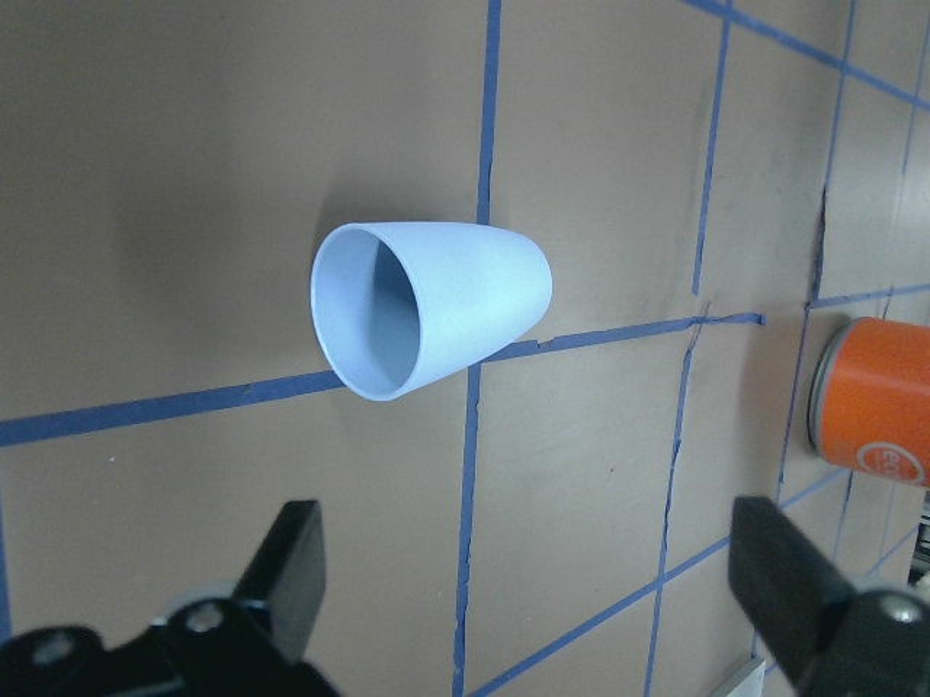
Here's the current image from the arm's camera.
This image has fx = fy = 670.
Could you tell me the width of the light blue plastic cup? 3 inches
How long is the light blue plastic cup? 5 inches
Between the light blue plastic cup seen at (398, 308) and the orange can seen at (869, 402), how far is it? 23 inches
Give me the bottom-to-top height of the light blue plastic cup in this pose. 3 inches
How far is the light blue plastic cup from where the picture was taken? 14 inches
